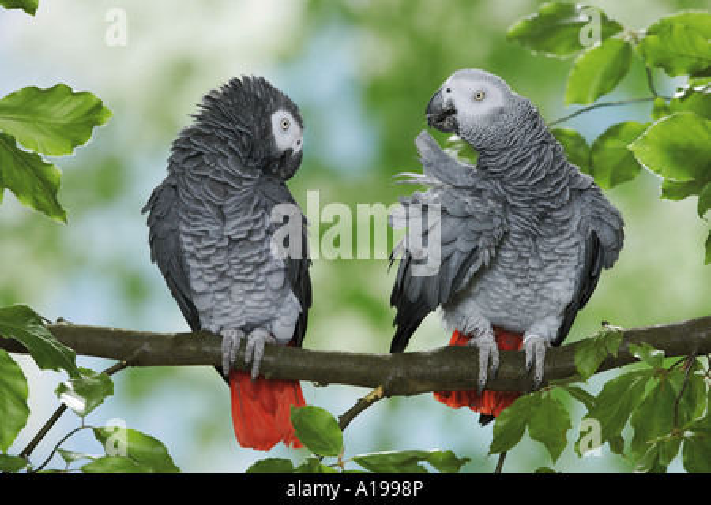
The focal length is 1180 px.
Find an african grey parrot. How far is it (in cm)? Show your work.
Position in the image: (237, 242)
Edges: (225, 87), (256, 447)
Apparent size = √((256 - 225)² + (447 - 87)²) = 361 px
Physical size ≈ 32.2 cm
Depth = focal length · physical size / apparent size = 1180 · 32.2 / 361 = 105.3 cm
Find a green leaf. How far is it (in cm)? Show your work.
Position in the image: (410, 461)
Edges: (354, 461), (468, 460)
Apparent size = √((468 - 354)² + (461 - 460)²) = 114 px
Physical size ≈ 7.8 cm
Depth = focal length · physical size / apparent size = 1180 · 7.8 / 114 = 80.7 cm
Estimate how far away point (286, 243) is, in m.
1.05
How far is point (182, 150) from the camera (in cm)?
104.5
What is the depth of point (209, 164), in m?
1.04
